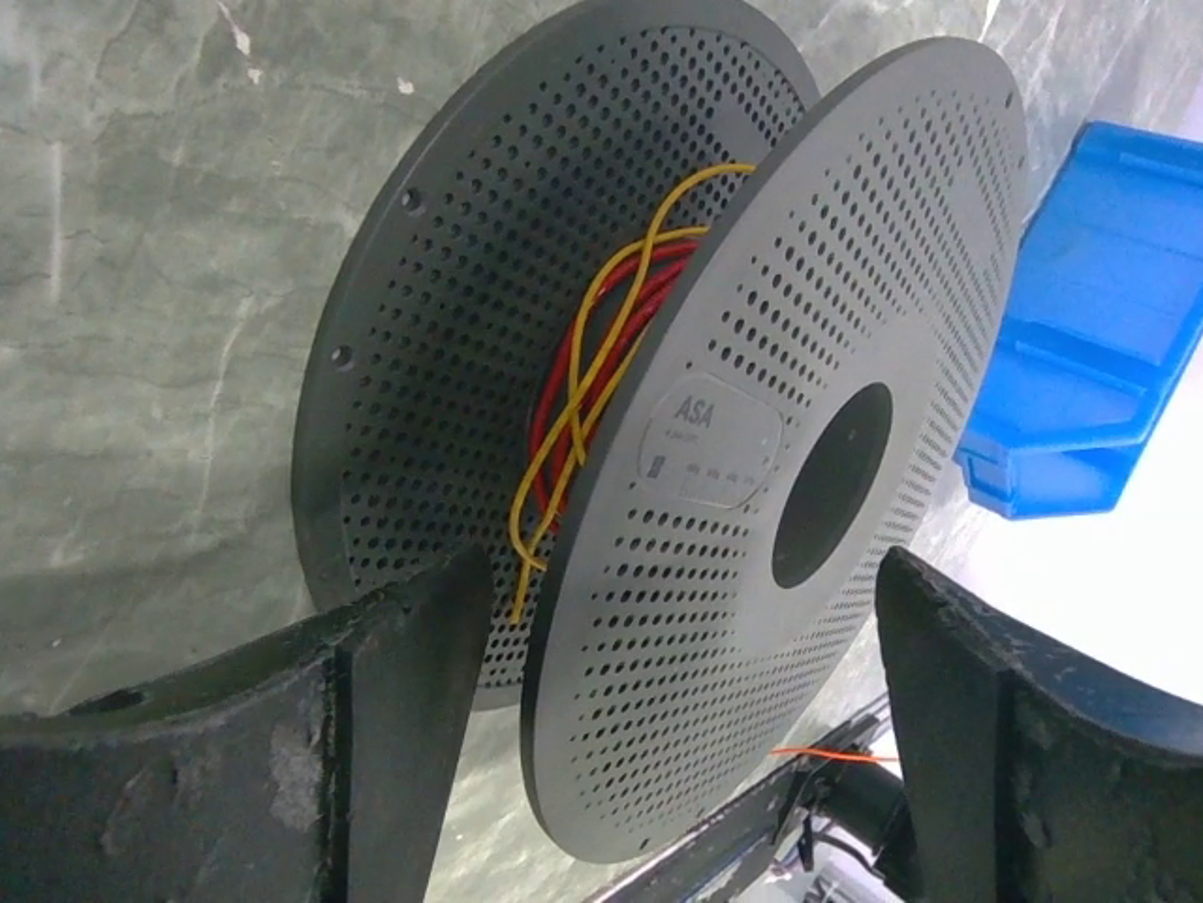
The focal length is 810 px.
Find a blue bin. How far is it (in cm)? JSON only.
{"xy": [1140, 234], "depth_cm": 47.1}
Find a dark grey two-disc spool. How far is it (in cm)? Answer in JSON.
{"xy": [784, 422], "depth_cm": 15.1}
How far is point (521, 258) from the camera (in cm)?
16.8
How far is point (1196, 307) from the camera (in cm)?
44.1
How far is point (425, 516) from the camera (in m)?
0.177
